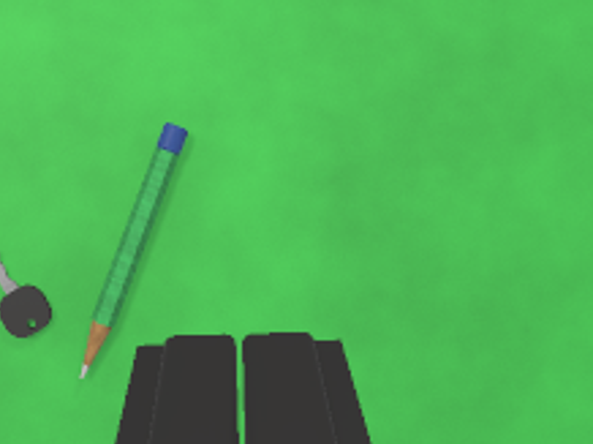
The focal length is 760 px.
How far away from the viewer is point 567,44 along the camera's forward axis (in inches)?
13.86

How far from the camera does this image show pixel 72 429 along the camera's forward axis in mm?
331

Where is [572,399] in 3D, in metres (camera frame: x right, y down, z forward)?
(0.125, 0.080, 0.360)

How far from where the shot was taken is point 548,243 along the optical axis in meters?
0.355

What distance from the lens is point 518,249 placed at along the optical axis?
35.4 centimetres

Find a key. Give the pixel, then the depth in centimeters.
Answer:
(14, 298), 32.2 centimeters

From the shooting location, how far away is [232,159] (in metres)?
0.335

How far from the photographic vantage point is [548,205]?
13.95 inches

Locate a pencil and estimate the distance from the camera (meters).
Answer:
(134, 238), 0.321 meters

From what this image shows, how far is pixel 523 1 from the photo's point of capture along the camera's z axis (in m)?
0.349

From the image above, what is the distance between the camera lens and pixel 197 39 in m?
0.330
